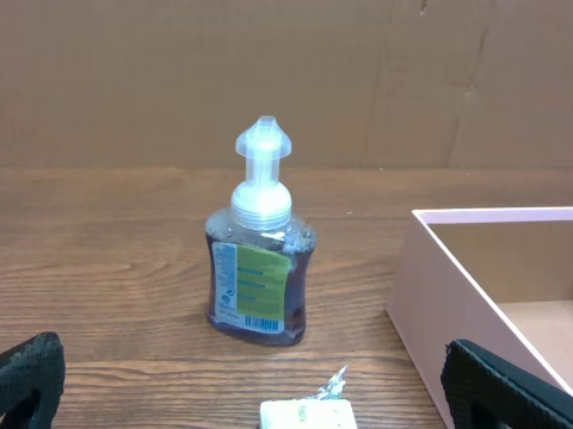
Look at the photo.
What's the sideways correction so the jaws line up with the bottle located at (262,240)?
Answer:
Measured sideways from the fingers, the position of the bottle located at (262,240) is 0.4 centimetres right.
Where does the box located at (516,280) sit, left or right, with respect to the gripper?
Answer:
With respect to the fingers, the box located at (516,280) is located on the right.
Along the line the hand is pointing, how far ahead of the fingertips does the box located at (516,280) lie?
Answer:
To be level with the box located at (516,280), the gripper must still advance 21.3 centimetres.
So how far away from us is the bottle located at (262,240) in this picture?
Answer:
The bottle located at (262,240) sits 26.1 centimetres from the camera.
